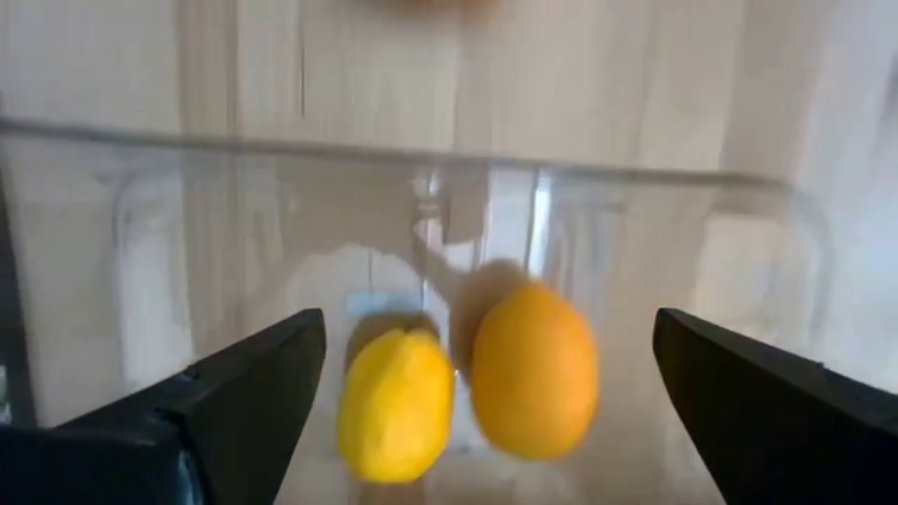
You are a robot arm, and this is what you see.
To line up with the orange, the gripper must shift right.
Taken left-right from the claw, the lemon is located 1.2 inches to the left.
The forward distance from the fingertips along the tool axis to the orange is 2.4 inches.
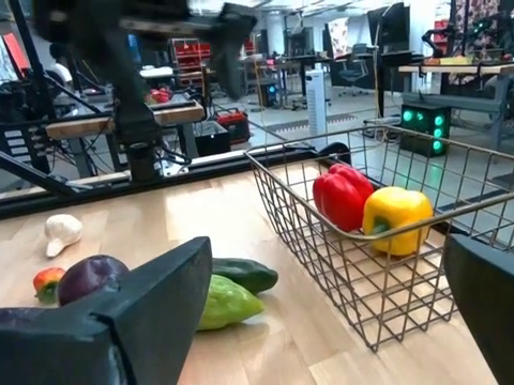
To line up with the red bell pepper at (x=343, y=196), the gripper must shift right.
The forward distance from the fingertips along the tool axis to the red bell pepper at (x=343, y=196) is 13.0 inches.
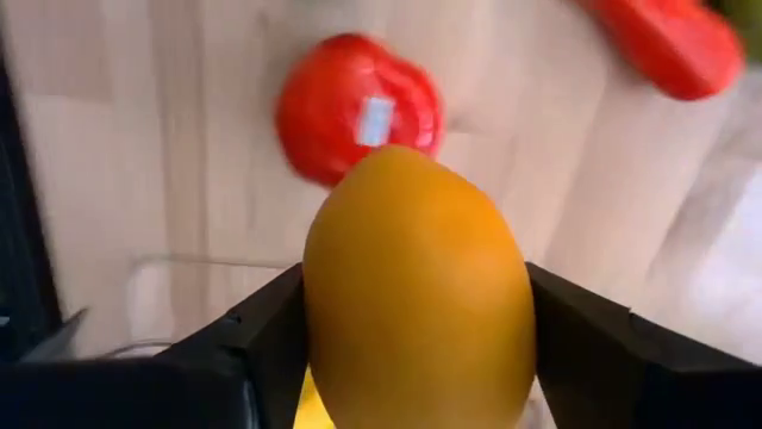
To line up with the red tomato, the gripper must shift left.
The forward distance from the fingertips along the tool axis to the red tomato is 2.8 inches.
